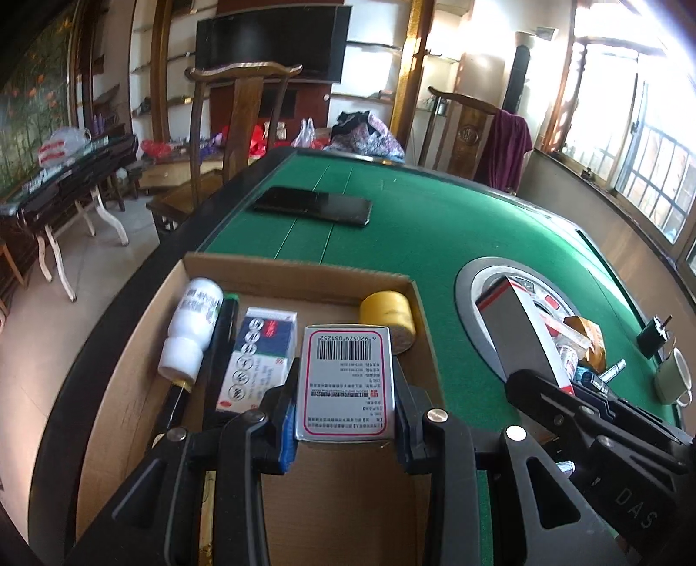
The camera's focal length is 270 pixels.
depth of the cardboard tray at (x=305, y=272)
A. 35.6 in
B. 8.1 in
C. 74.7 in
D. 17.0 in
Answer: B
What depth does the camera see the barcoded box at (x=346, y=383) at?
A. 3.4 in
B. 1.8 in
Answer: A
Quick one: the point at (x=483, y=126) nearer the lens than the point at (x=380, y=476)?
A. No
B. Yes
Answer: A
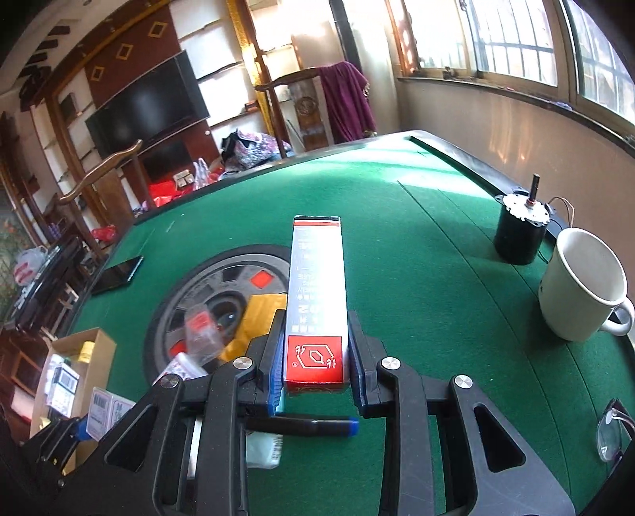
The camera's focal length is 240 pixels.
depth of the long red-and-white carton at (x=317, y=293)
A. 1.1 in
B. 2.2 in
C. 4.4 in
Answer: C
What depth does the camera see the point at (x=136, y=349) at?
A. 9.1 in
B. 19.1 in
Answer: A
Quick one: the point at (x=205, y=451) nearer the lens than the point at (x=313, y=99)?
A. No
B. Yes
Answer: B
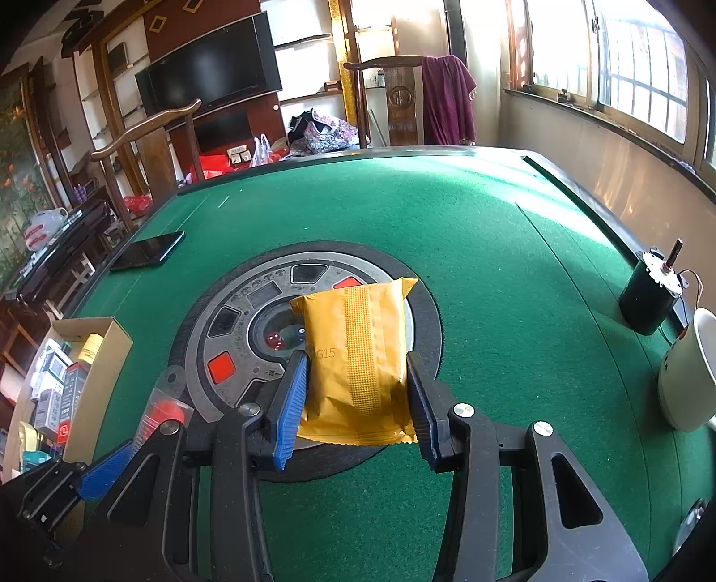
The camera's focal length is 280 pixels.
depth of the point at (x=370, y=447)
A. 2.7 in
B. 1.4 in
C. 0.7 in
D. 5.4 in
Answer: D
What depth does the camera see the yellow foil pouch at (x=358, y=354) at?
A. 4.2 in
B. 9.8 in
C. 2.7 in
D. 6.4 in
Answer: A
Quick one: the point at (x=154, y=271) nearer the lens than the point at (x=486, y=357)?
A. Yes
B. No
Answer: B
